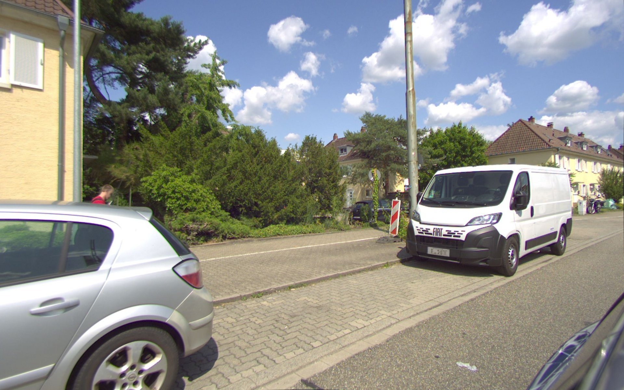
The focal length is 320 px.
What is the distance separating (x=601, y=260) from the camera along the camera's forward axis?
727 centimetres

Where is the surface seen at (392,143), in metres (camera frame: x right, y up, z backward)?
(8.52, 4.58, -32.29)

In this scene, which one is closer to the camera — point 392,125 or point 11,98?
point 11,98

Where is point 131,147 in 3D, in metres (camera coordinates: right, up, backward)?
(-6.96, 1.67, -12.77)

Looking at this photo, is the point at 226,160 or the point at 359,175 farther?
the point at 359,175

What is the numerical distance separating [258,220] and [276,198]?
1132mm

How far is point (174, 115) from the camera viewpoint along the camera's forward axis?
654 inches

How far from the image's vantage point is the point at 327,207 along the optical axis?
15697 millimetres

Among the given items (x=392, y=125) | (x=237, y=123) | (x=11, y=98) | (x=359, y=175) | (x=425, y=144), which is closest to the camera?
(x=11, y=98)

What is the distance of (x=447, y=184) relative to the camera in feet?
27.3

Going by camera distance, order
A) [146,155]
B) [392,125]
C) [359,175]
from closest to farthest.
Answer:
[146,155], [359,175], [392,125]

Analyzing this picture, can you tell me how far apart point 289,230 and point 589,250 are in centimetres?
869

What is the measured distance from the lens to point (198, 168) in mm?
11360

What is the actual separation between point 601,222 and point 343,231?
1508cm

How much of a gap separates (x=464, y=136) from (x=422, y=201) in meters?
33.8

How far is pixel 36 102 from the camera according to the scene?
28.6 feet

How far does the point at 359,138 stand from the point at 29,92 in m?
29.9

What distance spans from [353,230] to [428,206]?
21.0 feet

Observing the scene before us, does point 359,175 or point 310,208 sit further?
point 359,175

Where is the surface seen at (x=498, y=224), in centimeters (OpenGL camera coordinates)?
(347, -58, -588)

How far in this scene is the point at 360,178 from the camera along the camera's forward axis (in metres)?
32.3

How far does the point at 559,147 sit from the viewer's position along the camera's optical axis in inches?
1316

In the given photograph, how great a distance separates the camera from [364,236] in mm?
11220
